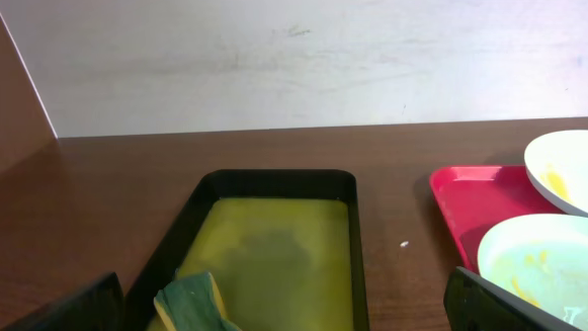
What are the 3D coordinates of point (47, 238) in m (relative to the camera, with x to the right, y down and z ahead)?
(-0.298, 0.088, 0.384)

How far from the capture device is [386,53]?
551 mm

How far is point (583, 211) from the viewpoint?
336 millimetres

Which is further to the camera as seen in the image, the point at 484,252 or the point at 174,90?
the point at 174,90

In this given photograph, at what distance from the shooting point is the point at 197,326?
0.26m

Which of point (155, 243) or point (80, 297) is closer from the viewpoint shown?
point (80, 297)

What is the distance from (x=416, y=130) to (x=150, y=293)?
49.2cm

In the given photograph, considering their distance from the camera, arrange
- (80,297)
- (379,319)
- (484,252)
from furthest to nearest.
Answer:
(484,252)
(379,319)
(80,297)

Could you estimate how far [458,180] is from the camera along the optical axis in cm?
43.4

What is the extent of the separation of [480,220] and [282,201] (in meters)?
0.23

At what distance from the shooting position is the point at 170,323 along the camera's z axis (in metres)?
0.27

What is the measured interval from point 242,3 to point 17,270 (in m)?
0.47

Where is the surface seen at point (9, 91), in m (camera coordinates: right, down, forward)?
(-0.492, -0.128, 0.555)

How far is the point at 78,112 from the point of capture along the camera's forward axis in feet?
2.05

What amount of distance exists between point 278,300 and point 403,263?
0.13 metres

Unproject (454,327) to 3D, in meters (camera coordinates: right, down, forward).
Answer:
(0.044, 0.044, 0.090)

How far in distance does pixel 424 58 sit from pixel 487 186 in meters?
0.25

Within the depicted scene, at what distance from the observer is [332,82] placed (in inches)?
22.81

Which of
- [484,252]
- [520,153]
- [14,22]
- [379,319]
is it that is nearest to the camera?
[379,319]

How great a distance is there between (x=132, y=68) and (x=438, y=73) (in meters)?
0.53

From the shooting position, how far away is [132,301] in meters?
0.26

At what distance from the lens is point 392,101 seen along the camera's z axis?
591 millimetres

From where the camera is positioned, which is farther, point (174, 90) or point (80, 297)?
point (174, 90)
